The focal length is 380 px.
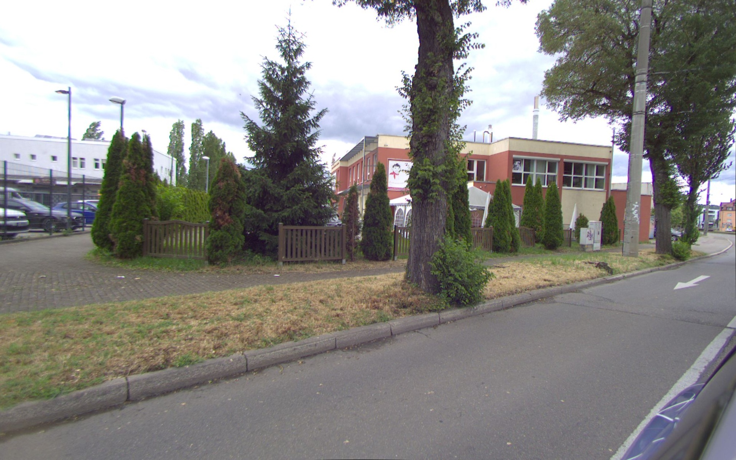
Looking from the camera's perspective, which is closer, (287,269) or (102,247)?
(287,269)

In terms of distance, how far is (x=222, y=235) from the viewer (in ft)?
30.4

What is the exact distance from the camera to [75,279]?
7.57 metres

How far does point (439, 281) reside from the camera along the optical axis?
6.57 meters

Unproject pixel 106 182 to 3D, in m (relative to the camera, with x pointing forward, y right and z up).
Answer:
(10.49, -7.07, 1.15)

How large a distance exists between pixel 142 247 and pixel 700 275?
17283mm

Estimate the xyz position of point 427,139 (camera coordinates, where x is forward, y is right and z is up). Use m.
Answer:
(6.38, 1.08, 1.39)

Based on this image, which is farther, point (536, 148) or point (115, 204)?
point (536, 148)

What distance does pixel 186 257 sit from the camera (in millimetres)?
9828

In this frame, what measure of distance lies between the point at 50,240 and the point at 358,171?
24.0 meters

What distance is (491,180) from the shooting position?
26147 millimetres

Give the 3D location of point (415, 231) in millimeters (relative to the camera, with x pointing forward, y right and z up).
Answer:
(6677, 924, -99)

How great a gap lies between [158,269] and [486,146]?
25.1m

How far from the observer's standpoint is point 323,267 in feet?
33.4

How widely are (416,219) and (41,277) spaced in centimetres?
749

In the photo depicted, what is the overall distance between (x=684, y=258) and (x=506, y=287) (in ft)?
50.8

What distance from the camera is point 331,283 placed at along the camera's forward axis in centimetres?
719

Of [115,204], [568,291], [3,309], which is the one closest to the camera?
[3,309]

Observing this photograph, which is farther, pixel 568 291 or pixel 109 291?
pixel 568 291

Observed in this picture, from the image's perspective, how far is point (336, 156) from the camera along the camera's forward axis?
4314cm

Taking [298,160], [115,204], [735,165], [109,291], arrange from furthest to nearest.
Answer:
1. [735,165]
2. [298,160]
3. [115,204]
4. [109,291]

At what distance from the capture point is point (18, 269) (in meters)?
8.36

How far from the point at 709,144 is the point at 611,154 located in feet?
21.3
